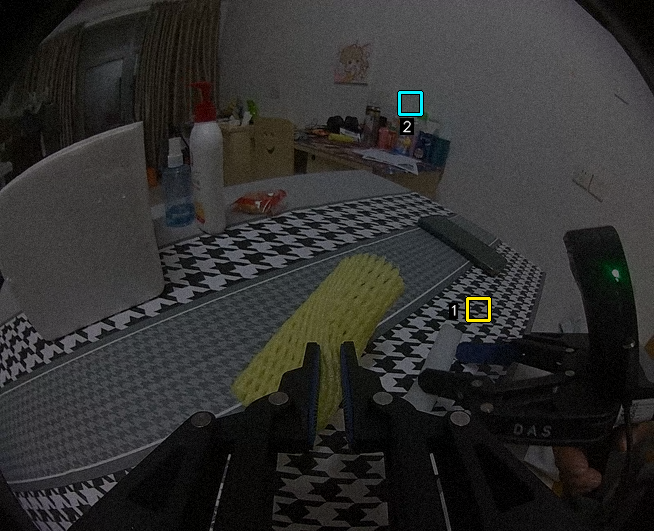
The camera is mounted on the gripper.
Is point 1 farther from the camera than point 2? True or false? False
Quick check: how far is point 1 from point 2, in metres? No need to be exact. 1.25 m
